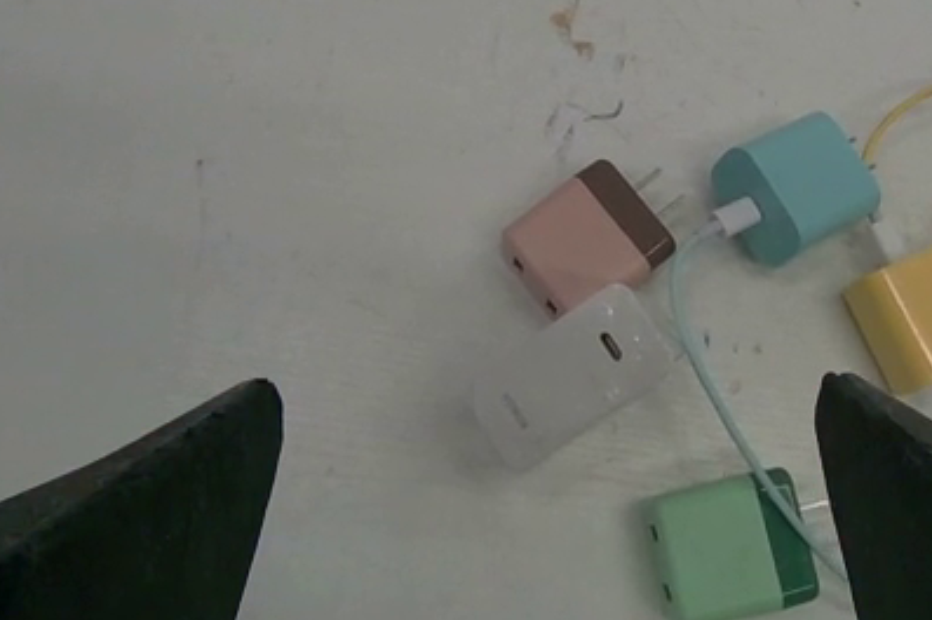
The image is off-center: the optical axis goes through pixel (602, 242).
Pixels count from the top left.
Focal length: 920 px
Please determine the vector pointing from the gripper's fingertips to the teal plug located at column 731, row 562, with components in meters along the camera axes (x right, y down, z forward). (0.046, 0.070, 0.121)
Give me the position of the teal adapter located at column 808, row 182, taking the gripper's closed fingertip point as the reference, in meters along the camera axes (x right, y down, z forward). (0.077, -0.044, 0.157)
